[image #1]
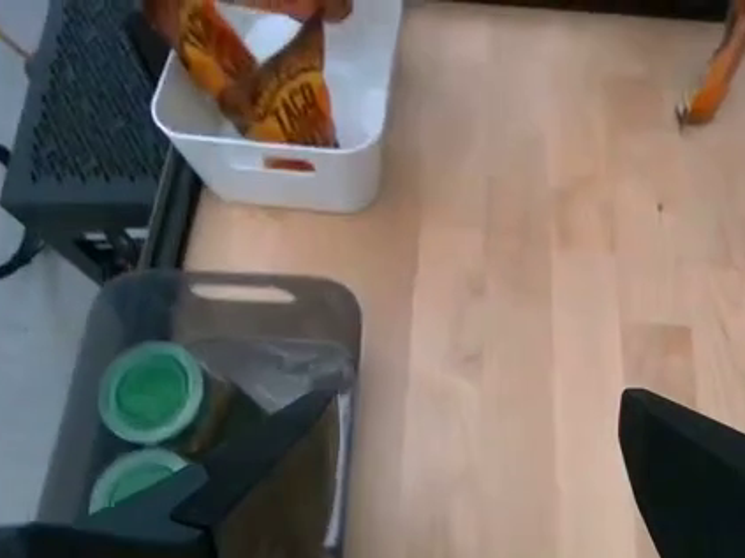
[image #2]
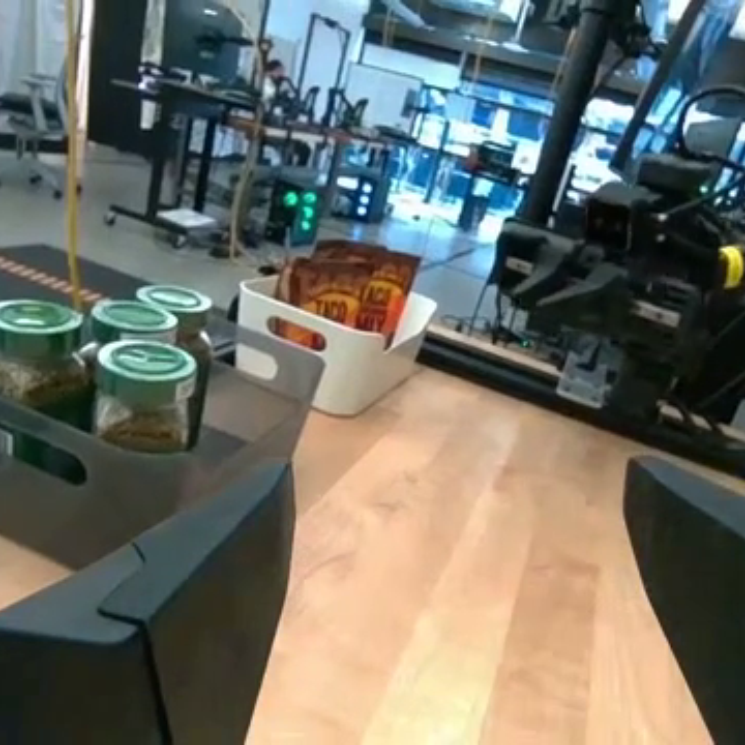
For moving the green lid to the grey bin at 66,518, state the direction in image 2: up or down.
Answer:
down
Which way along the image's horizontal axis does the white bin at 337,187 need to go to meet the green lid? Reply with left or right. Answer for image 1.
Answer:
left
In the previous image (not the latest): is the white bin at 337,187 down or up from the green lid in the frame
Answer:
up
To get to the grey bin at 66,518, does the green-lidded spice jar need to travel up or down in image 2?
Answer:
down
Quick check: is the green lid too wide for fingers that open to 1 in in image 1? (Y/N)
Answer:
Y
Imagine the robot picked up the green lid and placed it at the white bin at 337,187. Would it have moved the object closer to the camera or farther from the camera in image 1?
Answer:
farther
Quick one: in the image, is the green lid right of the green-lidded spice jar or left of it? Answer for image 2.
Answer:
left
